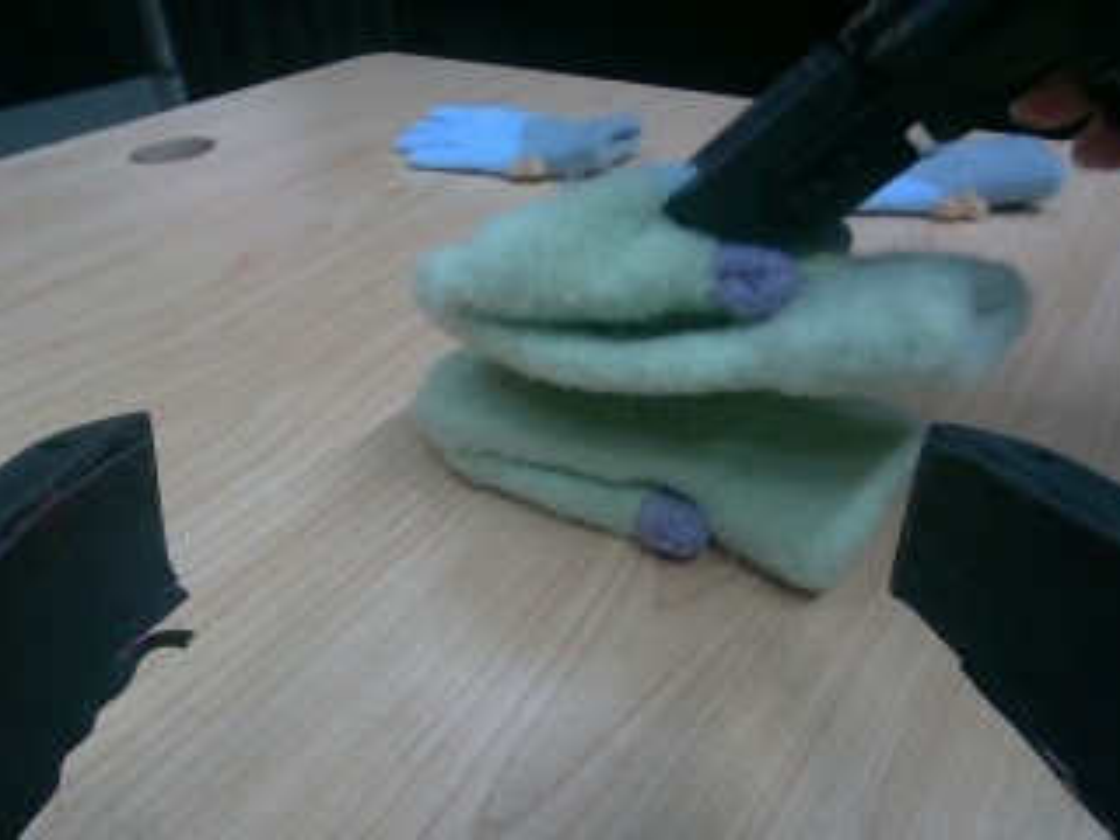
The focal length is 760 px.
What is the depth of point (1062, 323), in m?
0.236
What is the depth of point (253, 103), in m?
0.520
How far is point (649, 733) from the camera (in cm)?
13.5
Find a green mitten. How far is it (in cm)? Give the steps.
Pixel: (764, 474)
Edges: (436, 445), (888, 501)
Span in pixels = √((888 - 436)² + (501 - 445)²) = 455 px
Real span ≈ 10.2 cm
Distance = focal length · real span / span in pixels = 760 · 10.2 / 455 = 17.0 cm
